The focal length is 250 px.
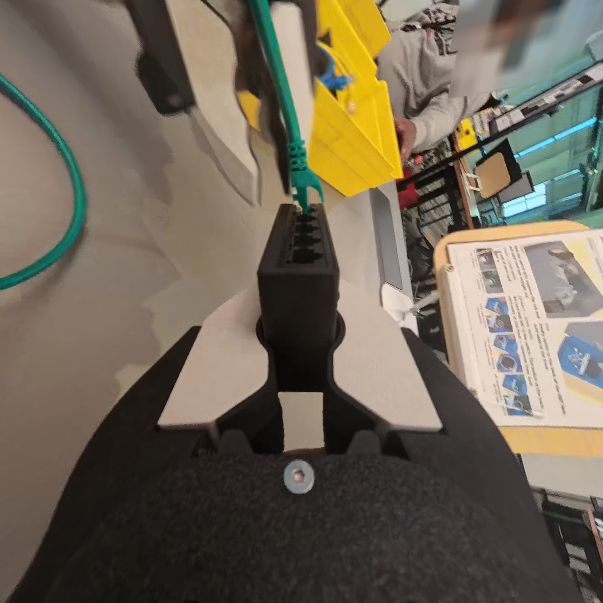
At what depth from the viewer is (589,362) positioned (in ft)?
1.136

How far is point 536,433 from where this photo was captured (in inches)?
13.37

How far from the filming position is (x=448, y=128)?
3.215ft

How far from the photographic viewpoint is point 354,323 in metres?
0.095

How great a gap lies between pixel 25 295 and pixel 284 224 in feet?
0.549

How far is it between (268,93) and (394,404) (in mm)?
179

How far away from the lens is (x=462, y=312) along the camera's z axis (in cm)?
39.6

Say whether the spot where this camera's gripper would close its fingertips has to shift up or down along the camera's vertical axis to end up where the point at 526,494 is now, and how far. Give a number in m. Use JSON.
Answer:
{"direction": "down", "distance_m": 0.048}

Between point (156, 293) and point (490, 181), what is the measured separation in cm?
301.3

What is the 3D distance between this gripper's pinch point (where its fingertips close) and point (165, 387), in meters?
0.088

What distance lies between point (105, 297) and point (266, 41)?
179 mm

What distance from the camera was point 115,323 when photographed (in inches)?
7.10

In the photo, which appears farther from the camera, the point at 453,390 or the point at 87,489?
the point at 453,390

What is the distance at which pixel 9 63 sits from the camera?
0.167m

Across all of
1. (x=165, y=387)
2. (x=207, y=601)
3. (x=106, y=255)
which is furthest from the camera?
(x=106, y=255)

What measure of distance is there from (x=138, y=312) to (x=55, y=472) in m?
0.102

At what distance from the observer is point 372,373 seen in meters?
0.076

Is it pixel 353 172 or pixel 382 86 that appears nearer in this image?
pixel 353 172

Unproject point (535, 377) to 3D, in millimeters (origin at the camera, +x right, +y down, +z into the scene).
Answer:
(329, 106, 355)

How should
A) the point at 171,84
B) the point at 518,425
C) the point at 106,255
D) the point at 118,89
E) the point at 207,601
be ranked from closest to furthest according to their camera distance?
1. the point at 207,601
2. the point at 171,84
3. the point at 106,255
4. the point at 118,89
5. the point at 518,425

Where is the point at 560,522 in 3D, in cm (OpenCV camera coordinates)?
(304.5, 260.1, 297.8)

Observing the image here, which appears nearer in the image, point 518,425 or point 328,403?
point 328,403

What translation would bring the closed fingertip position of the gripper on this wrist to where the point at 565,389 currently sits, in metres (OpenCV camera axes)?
(0.360, 0.129, 0.200)

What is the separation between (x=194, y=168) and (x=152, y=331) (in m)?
0.168

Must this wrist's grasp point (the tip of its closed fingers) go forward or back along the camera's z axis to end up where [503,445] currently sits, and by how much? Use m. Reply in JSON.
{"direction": "back", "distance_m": 0.085}

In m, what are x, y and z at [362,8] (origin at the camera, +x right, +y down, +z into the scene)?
(0.154, -0.741, 0.641)

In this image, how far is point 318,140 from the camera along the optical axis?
0.349 meters
